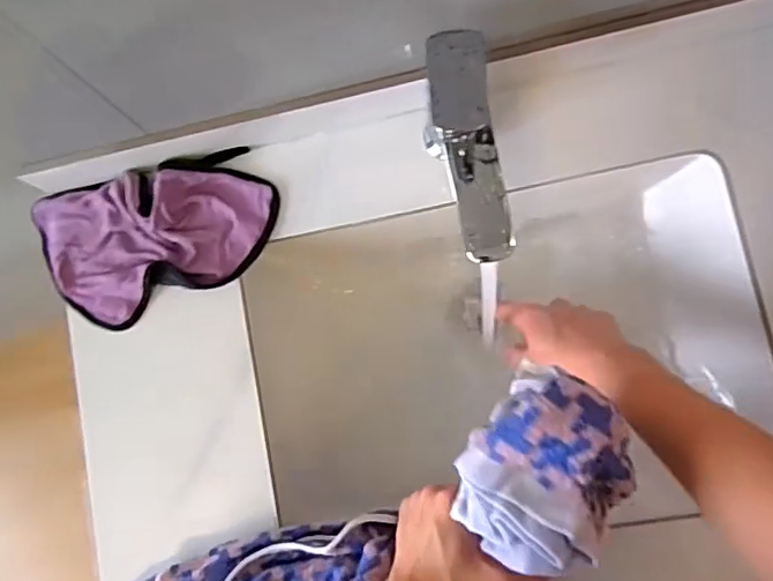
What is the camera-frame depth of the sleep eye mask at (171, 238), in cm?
64.8
